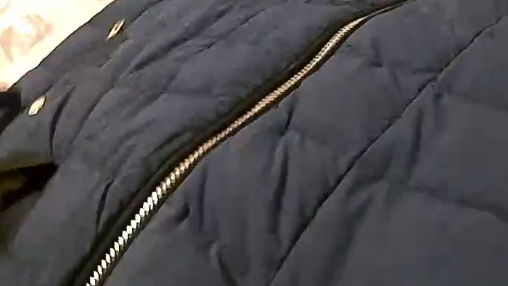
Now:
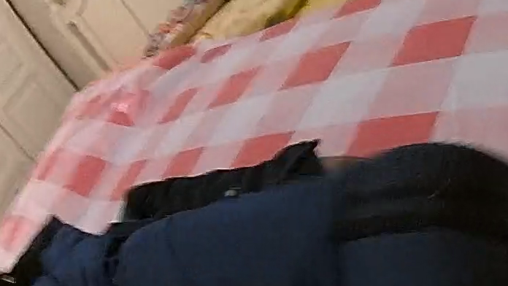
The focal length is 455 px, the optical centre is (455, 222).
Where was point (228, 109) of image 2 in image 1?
out of view
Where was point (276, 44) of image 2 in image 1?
out of view
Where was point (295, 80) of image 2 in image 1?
out of view
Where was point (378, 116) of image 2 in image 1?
out of view
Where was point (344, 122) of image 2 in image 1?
out of view
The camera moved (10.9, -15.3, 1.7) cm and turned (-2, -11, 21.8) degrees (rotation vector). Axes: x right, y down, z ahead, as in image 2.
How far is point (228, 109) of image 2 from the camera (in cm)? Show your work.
Same point in image 1: out of view, so can't triangulate
Depth by eye ~ 36.9 cm
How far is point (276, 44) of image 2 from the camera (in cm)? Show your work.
Same point in image 1: out of view, so can't triangulate
Depth by eye ~ 42.1 cm
